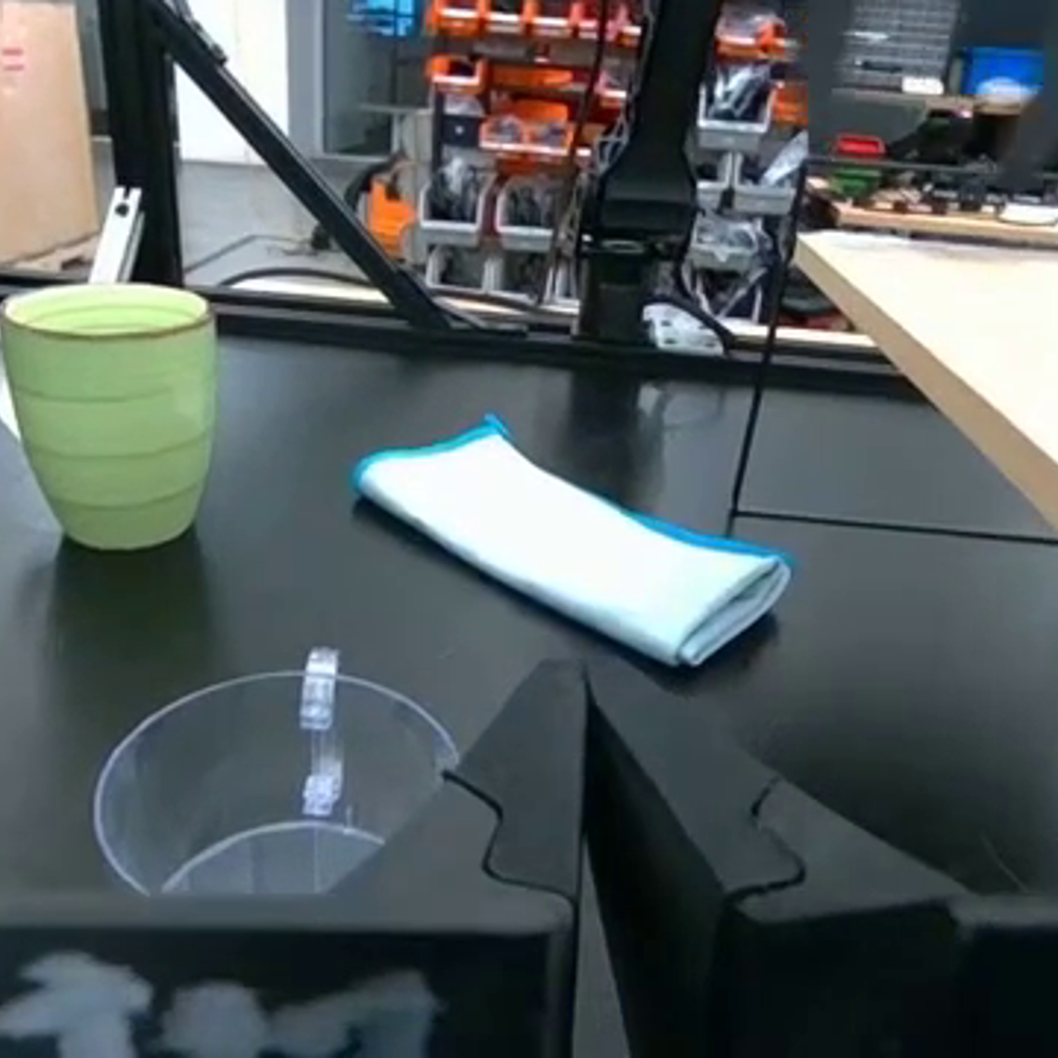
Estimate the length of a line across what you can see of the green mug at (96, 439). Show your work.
Actual size ~ 12.0 cm
Opposite edges: (96, 286), (96, 548)
Size in pixels = 548 - 286 = 262 px
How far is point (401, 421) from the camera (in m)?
0.603
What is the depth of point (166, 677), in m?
0.366
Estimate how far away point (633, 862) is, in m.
0.077
